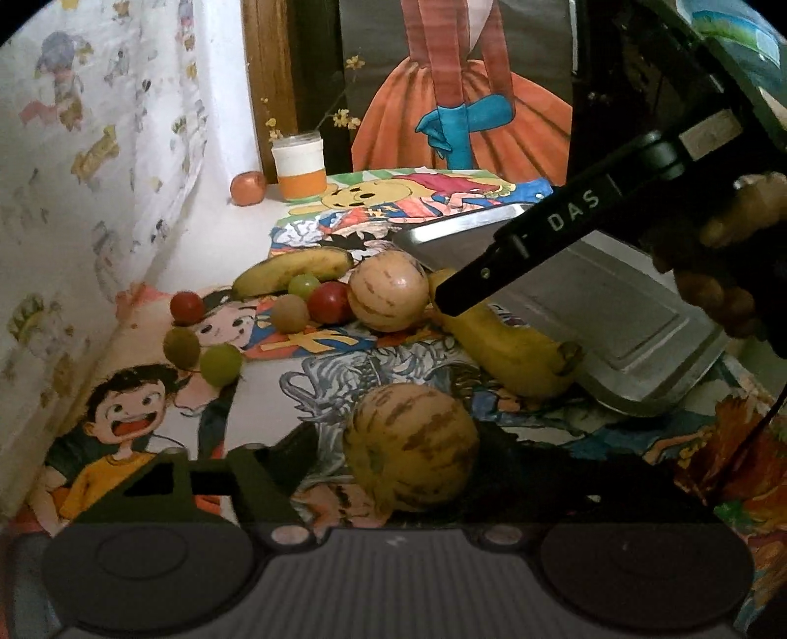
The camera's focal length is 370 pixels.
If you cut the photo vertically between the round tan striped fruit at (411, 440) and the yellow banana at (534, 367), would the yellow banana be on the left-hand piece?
no

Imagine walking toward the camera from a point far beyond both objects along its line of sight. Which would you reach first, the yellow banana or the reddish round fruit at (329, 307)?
the reddish round fruit

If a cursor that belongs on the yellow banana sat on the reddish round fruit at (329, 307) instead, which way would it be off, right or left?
left

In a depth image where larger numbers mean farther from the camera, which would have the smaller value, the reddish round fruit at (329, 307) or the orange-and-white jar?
the reddish round fruit

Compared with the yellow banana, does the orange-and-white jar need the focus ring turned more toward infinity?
yes

